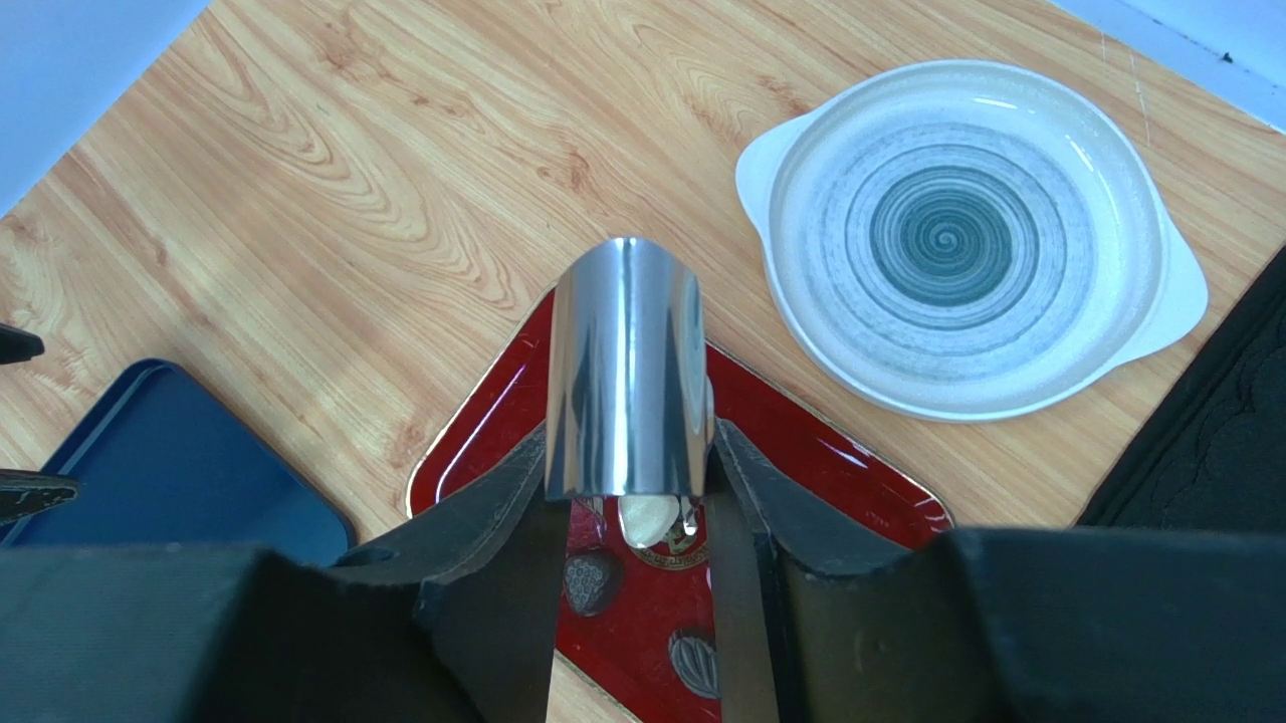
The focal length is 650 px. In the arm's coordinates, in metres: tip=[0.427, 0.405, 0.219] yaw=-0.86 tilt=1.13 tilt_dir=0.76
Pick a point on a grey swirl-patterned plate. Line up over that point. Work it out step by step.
Grey swirl-patterned plate: pixel (980, 262)
Spot straight below the gripper: (631, 433)
Offset right in the picture ≈ 0.155 m
Offset up in the picture ≈ 0.107 m
Picture right, in the arm's axes = (cos(yaw), sin(yaw)) = (cos(-0.86), sin(-0.86)) = (0.652, -0.758)
Picture up, in the arm's axes = (-sin(yaw), cos(yaw)) = (0.758, 0.652)
Move = offset right × picture right + offset up × picture up = 0.155 × (0.652, -0.758) + 0.107 × (0.758, 0.652) = (0.182, -0.048) m
Target = tip + move = (0.427, 0.405) + (0.182, -0.048) = (0.609, 0.357) m
Distance to move = √(0.182² + (-0.048)²) = 0.188 m
Lined up before moving (within 0.02 m)? 0.188 ≥ 0.02, so no
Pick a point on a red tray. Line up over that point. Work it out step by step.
Red tray: pixel (614, 644)
Spot straight below the gripper: (631, 433)
Offset right in the picture ≈ -0.035 m
Offset up in the picture ≈ -0.078 m
Picture right, in the arm's axes = (cos(yaw), sin(yaw)) = (cos(-0.86), sin(-0.86)) = (0.652, -0.758)
Picture up, in the arm's axes = (-sin(yaw), cos(yaw)) = (0.758, 0.652)
Move = offset right × picture right + offset up × picture up = -0.035 × (0.652, -0.758) + (-0.078) × (0.758, 0.652) = (-0.082, -0.024) m
Target = tip + move = (0.427, 0.405) + (-0.082, -0.024) = (0.345, 0.381) m
Distance to move = √((-0.082)² + (-0.024)²) = 0.085 m
Lined up before moving (within 0.02 m)? 0.085 ≥ 0.02, so no
